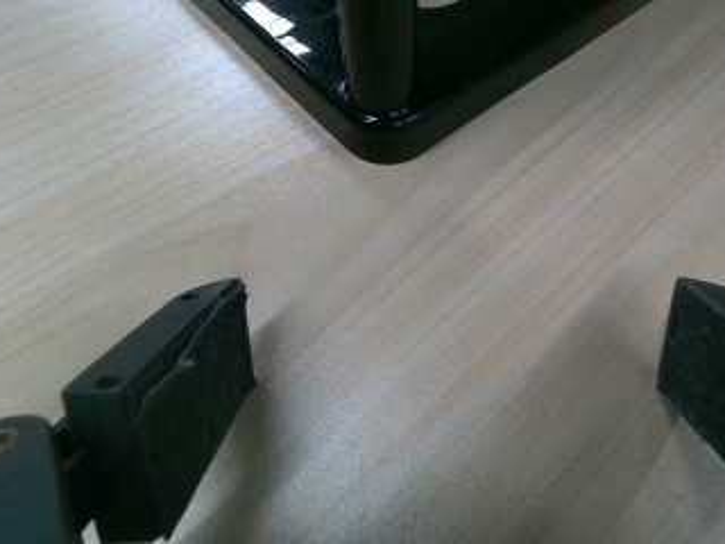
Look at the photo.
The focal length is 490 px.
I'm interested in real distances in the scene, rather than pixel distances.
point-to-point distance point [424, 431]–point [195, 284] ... 62 mm
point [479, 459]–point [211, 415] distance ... 50 mm
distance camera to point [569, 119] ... 131 mm
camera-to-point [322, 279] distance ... 114 mm
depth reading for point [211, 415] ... 79 mm
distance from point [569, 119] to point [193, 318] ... 111 mm
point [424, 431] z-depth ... 97 mm
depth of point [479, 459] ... 93 mm
